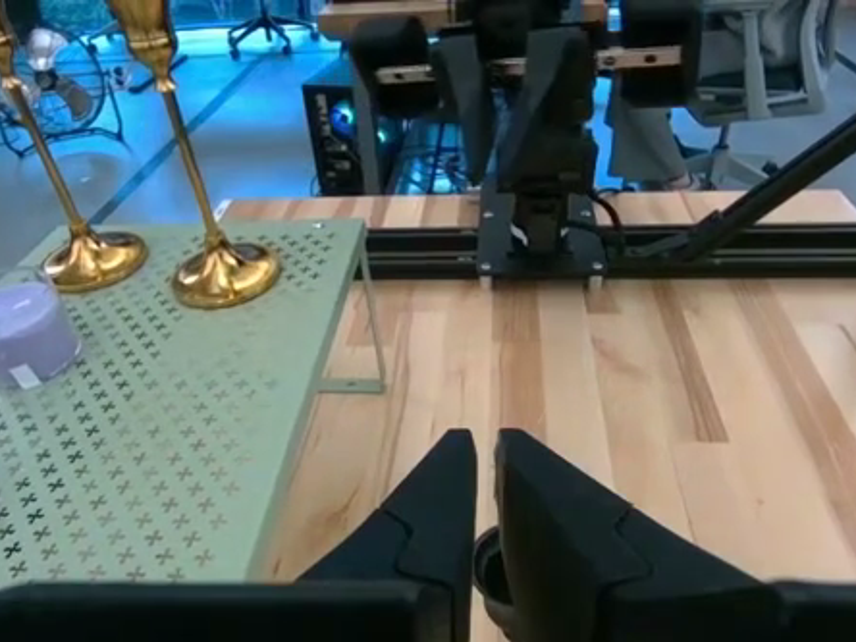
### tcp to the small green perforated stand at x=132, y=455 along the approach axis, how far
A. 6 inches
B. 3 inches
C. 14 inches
A. 6 inches

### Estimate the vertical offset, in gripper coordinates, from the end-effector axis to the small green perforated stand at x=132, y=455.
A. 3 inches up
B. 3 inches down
B. 3 inches down

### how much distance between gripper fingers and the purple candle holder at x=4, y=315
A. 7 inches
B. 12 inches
B. 12 inches

